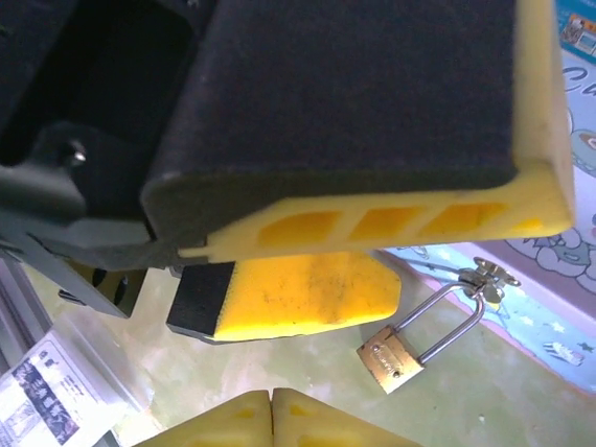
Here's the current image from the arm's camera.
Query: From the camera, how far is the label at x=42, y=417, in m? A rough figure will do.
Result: Roughly 0.23 metres.
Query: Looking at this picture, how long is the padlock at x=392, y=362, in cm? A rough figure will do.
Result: Roughly 9 centimetres.
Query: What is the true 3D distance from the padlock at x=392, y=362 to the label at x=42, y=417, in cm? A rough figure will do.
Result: Roughly 20 centimetres.
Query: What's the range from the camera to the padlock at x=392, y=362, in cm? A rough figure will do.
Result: Roughly 22 centimetres.
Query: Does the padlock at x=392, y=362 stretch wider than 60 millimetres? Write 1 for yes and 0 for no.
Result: 0
